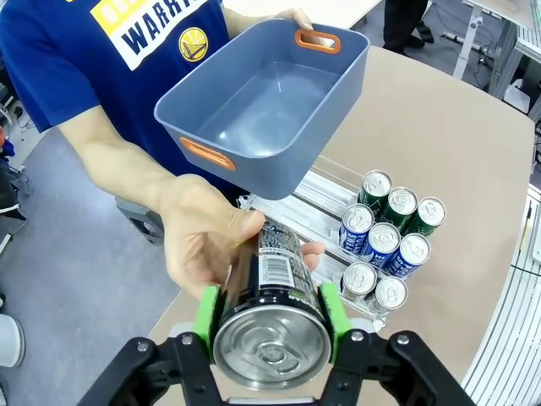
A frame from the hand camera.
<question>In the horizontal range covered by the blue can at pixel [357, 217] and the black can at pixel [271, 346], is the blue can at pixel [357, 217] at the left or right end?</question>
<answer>right</answer>
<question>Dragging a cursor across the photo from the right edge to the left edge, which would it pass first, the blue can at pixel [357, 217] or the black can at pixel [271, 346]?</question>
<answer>the blue can</answer>
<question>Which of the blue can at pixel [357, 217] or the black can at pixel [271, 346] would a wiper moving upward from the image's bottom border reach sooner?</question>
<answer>the black can</answer>
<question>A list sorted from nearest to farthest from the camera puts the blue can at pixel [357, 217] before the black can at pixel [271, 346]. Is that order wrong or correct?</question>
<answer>wrong</answer>
